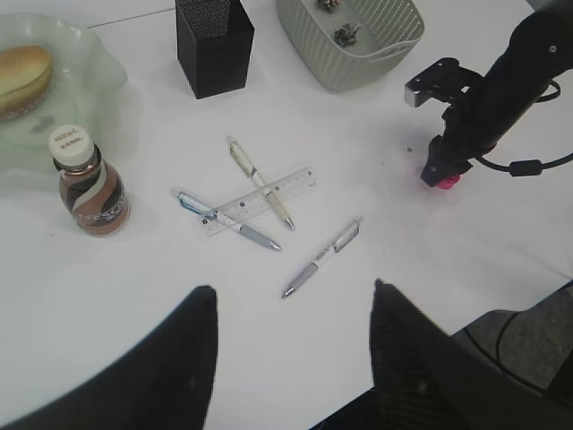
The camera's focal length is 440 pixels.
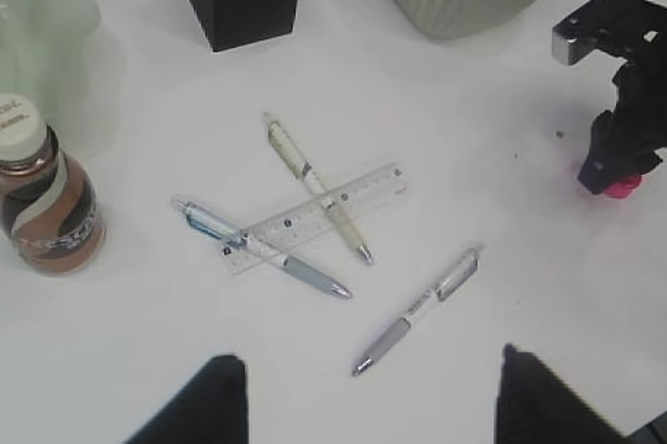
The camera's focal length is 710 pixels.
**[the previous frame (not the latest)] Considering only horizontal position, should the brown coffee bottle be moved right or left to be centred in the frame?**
Right

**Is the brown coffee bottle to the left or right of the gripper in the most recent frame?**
Left

